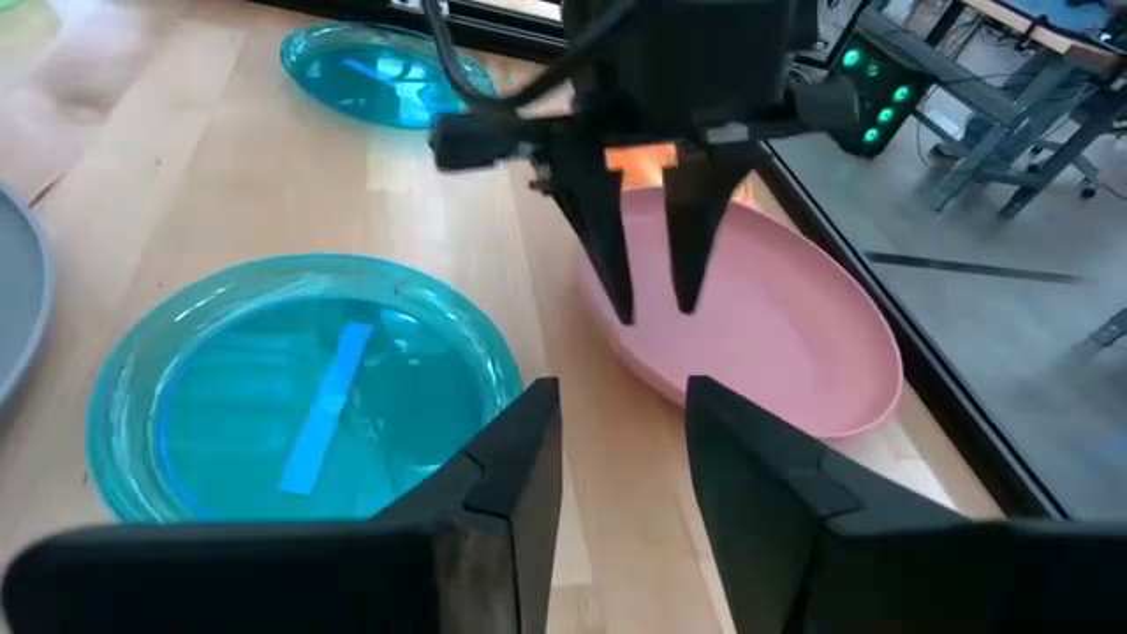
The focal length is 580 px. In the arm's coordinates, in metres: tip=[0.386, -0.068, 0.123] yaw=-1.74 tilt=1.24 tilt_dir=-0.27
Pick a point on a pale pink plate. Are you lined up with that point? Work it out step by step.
Pale pink plate: at (773, 326)
Going straight down, the gripper lands: below the image
Gap right in the image: about 0.159 m
Gap up in the image: about 0.202 m
Image right, in the arm's axes = (cos(yaw), sin(yaw)) = (cos(-1.74), sin(-1.74)) = (-0.168, -0.986)
Image up, in the arm's axes = (-sin(yaw), cos(yaw)) = (0.986, -0.168)
Move = gap right * image right + gap up * image up = 0.159 * (-0.168, -0.986) + 0.202 * (0.986, -0.168) = (0.172, -0.191) m
New position = tip + move = (0.386, -0.068) + (0.172, -0.191) = (0.558, -0.259) m
Distance to move = sqrt(0.172^2 + (-0.191)^2) = 0.257 m
Lined up (within 0.02 m)? 0.257 >= 0.02, so no
